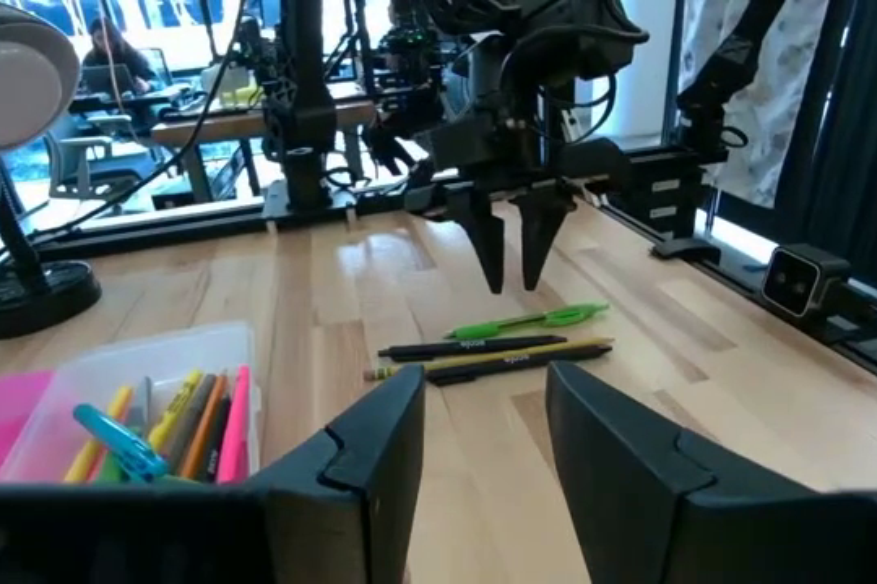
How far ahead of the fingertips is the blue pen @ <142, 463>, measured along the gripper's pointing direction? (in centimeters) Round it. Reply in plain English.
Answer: Still 13cm.
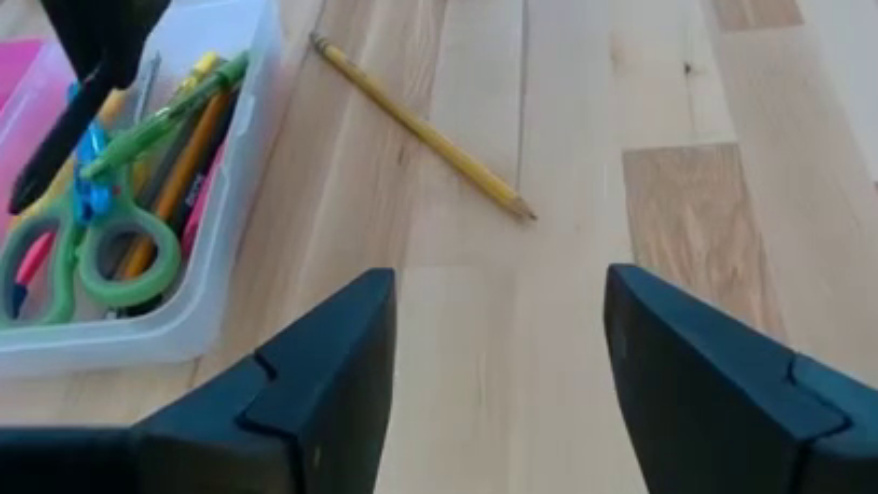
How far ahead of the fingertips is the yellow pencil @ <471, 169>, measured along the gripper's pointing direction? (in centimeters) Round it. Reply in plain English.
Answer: Still 19cm.
